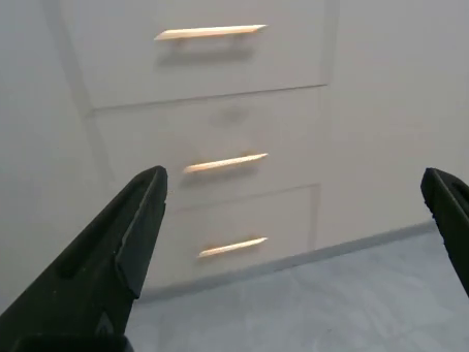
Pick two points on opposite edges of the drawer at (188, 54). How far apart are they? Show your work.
Actual span ≈ 34.4 cm
Opposite edges: (75, 54), (322, 54)
Apparent span = 322 − 75 = 247 px
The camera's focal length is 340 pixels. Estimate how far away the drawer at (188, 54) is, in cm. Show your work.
Distance from the camera = focal length × actual span ÷ apparent span = 340 × 34.4 ÷ 247 = 47.4 cm
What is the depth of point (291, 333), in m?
0.736
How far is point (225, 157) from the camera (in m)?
0.580
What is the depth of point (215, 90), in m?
0.507
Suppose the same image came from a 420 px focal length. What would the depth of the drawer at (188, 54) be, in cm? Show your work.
Distance from the camera = focal length × actual span ÷ apparent span = 420 × 34.4 ÷ 247 = 58.5 cm
